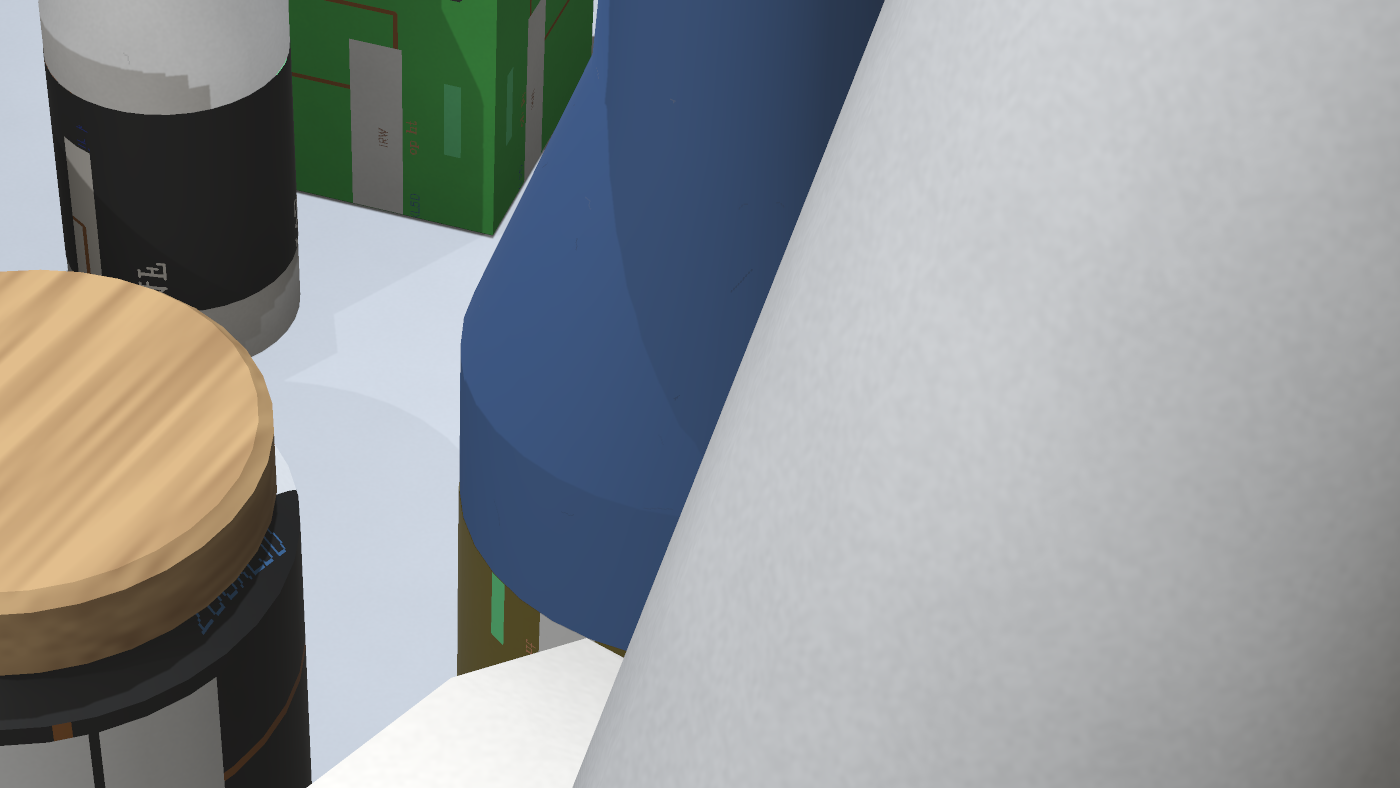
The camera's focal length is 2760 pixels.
[request] Which is closer to the camera if you compare the point at (970, 558) and the point at (332, 402)?
[reply] point at (970, 558)
[request] Which is closer to the camera if you compare the point at (302, 158) and the point at (862, 30)?
[reply] point at (862, 30)
[request] Which is closer to the camera if you compare the point at (38, 124) and the point at (1341, 369)?
[reply] point at (1341, 369)
[request] I'd like the distance from the camera to the point at (1337, 430). Use millimetres. Just the number.
[reply] 145
